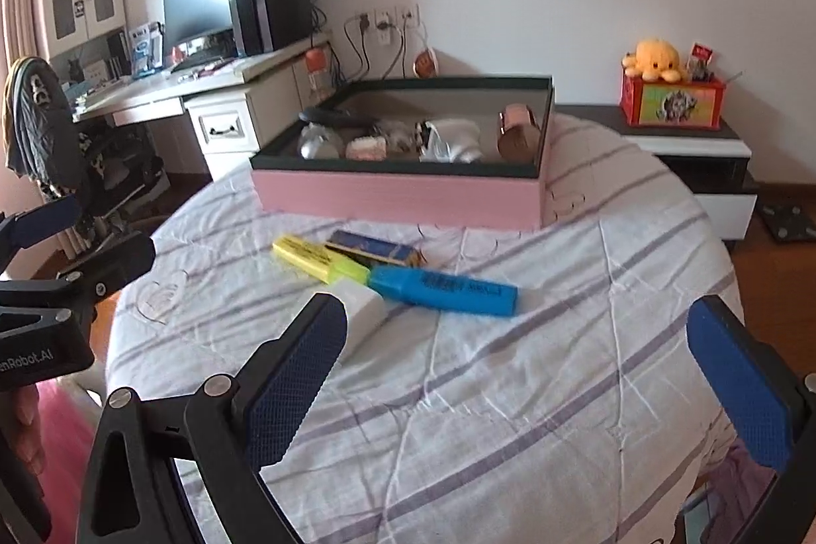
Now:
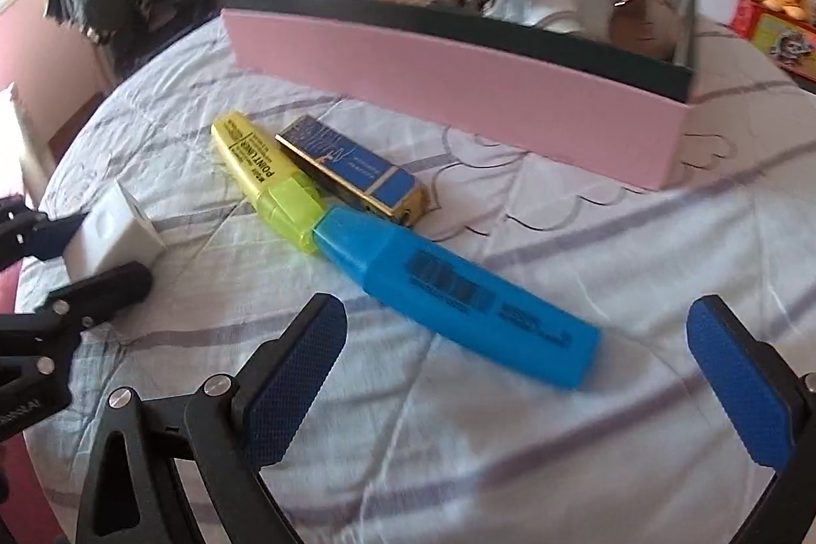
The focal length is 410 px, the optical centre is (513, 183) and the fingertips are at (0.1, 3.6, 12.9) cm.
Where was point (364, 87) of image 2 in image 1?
[364, 210]
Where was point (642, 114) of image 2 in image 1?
[520, 193]
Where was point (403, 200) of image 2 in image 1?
[409, 257]
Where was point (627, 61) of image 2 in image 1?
[507, 168]
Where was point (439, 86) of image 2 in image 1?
[409, 202]
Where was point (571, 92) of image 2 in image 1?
[481, 190]
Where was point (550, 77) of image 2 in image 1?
[468, 184]
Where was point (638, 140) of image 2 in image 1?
[522, 207]
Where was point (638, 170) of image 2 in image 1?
[526, 222]
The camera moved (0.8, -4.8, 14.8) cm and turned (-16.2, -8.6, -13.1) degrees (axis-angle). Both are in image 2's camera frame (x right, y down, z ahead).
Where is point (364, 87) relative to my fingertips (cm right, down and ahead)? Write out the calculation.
In image 1: (364, 210)
Lens distortion: small
Corrected for the turn = (364, 210) rotated by (16.2, 8.6, 13.1) degrees = (438, 67)
Disparity in x = 438 − 364 = 74 px
Pixels from centre = 438 − 513 = -75 px
Depth = (focal length × move right − pixels from centre × move ahead) ÷ disparity = (410 × 0.8 − (-75) × 14.8) ÷ 74 = (328 − (-1110)) ÷ 74 = 1438 ÷ 74 = 19.4 cm
Right of the camera ≈ -7.6 cm
Down from the camera ≈ -4.9 cm
Offset = (right, down, depth) − fingertips = (-7.6, -4.9, 19.4) − (0.1, 3.6, 12.9) = (-7.7, -8.5, 6.5) cm
Between the fingers? no
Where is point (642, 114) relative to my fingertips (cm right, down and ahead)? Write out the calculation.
In image 1: (520, 193)
Lens distortion: too large to triangulate
Depth ≈ 14.7 cm
Right of the camera ≈ 4.8 cm
Down from the camera ≈ -2.6 cm
Offset = (right, down, depth) − fingertips = (4.8, -2.6, 14.7) − (0.1, 3.6, 12.9) = (4.7, -6.2, 1.8) cm
Between the fingers? no
